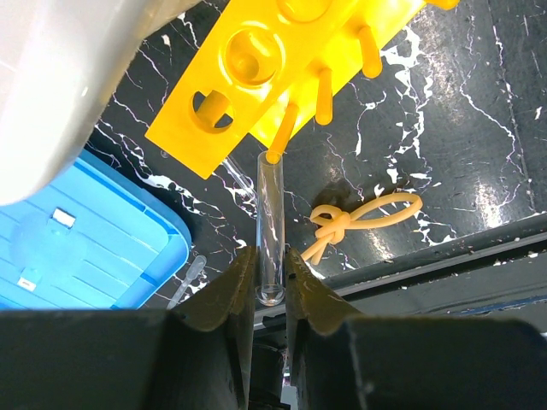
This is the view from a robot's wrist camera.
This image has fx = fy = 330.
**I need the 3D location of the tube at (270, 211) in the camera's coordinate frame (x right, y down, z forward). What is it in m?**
(-0.002, 0.001, 0.147)

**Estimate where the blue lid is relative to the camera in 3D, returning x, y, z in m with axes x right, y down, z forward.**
(-0.195, 0.037, 0.353)

